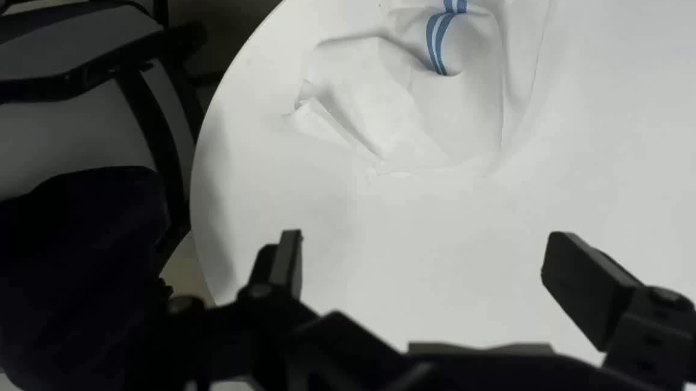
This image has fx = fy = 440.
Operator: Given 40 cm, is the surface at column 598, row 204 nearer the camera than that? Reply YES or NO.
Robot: NO
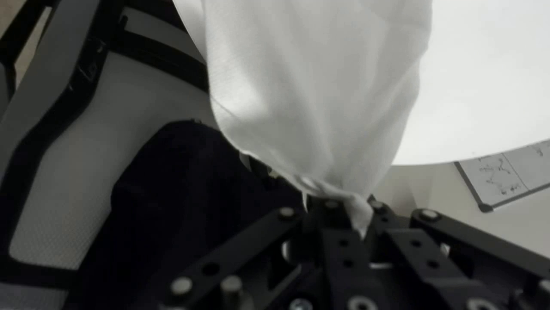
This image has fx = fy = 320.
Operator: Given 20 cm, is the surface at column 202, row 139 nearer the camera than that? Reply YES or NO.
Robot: NO
